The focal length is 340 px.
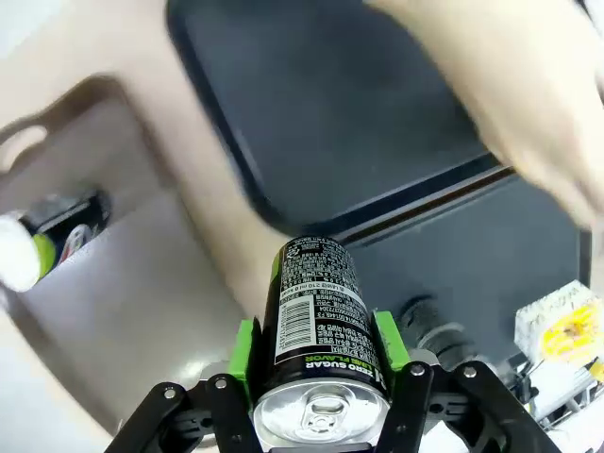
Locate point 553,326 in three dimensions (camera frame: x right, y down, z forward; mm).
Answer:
(287, 108, 306)

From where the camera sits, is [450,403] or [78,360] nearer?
[450,403]

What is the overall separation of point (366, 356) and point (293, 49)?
9.12 inches

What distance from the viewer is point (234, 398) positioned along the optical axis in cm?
9.5

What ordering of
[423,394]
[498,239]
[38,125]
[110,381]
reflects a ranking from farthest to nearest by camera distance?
1. [110,381]
2. [498,239]
3. [38,125]
4. [423,394]

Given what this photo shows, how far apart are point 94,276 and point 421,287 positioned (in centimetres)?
32.8

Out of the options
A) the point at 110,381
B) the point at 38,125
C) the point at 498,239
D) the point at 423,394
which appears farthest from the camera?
the point at 110,381

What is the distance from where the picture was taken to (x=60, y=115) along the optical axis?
239 millimetres

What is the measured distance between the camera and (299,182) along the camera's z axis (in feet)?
0.927

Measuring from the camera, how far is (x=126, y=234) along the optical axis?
28.6 centimetres

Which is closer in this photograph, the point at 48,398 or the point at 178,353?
the point at 178,353

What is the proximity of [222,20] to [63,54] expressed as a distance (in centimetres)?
15.5

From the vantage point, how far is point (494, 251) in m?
0.316

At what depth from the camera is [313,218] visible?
0.294 meters

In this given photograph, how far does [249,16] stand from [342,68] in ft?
0.283

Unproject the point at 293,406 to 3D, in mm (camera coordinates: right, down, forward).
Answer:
(-3, 57, 102)

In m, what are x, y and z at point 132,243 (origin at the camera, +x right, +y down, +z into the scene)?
(-0.156, 0.011, 0.289)

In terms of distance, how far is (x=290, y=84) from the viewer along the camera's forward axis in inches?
10.04

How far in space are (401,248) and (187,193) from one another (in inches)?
7.82

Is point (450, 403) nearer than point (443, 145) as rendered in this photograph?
Yes

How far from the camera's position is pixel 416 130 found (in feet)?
0.893

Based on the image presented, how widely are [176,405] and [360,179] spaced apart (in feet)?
0.765

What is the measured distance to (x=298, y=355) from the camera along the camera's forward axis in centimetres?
11.0
